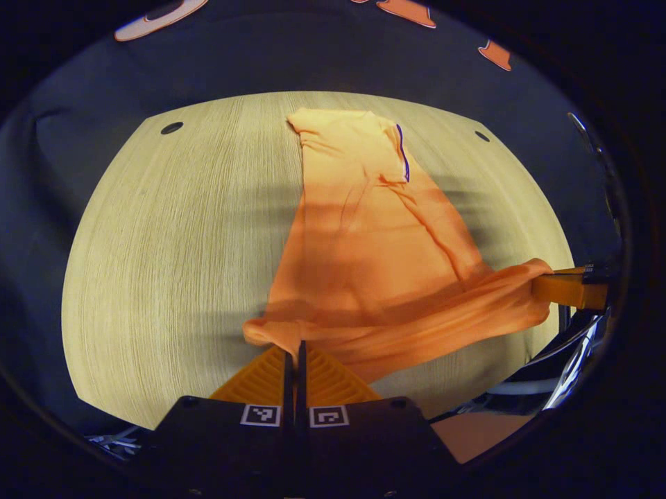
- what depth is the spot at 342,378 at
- 9.9 cm
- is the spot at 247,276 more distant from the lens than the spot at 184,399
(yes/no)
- yes
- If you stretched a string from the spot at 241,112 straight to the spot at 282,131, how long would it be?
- 15.7 cm
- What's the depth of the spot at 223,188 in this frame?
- 26.7 cm
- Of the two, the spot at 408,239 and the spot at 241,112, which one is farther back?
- the spot at 241,112
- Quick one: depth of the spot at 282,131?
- 34.4 cm
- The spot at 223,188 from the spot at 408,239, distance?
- 25.2 cm
